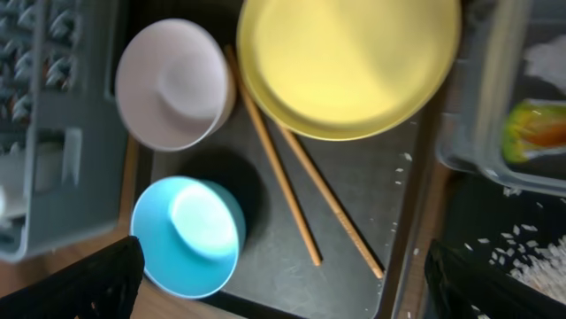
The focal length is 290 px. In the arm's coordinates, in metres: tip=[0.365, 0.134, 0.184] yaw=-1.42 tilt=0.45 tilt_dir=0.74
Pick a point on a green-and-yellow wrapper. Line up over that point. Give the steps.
Green-and-yellow wrapper: pixel (535, 128)
Going straight down, the gripper lands at: (332, 183)
Offset right in the image ≈ 0.154 m
Offset up in the image ≈ 0.051 m
Image right, in the arm's axes = (cos(yaw), sin(yaw)) = (cos(-1.42), sin(-1.42)) = (0.150, -0.989)
Image up, in the arm's axes = (-sin(yaw), cos(yaw)) = (0.989, 0.150)
Move = offset right × image right + offset up × image up = 0.154 × (0.150, -0.989) + 0.051 × (0.989, 0.150) = (0.074, -0.145) m
Target = tip + move = (0.365, 0.134) + (0.074, -0.145) = (0.439, -0.011) m
Length of the move = √(0.074² + (-0.145)²) = 0.163 m
Lined up to begin with (within 0.02 m)? 0.163 ≥ 0.02, so no
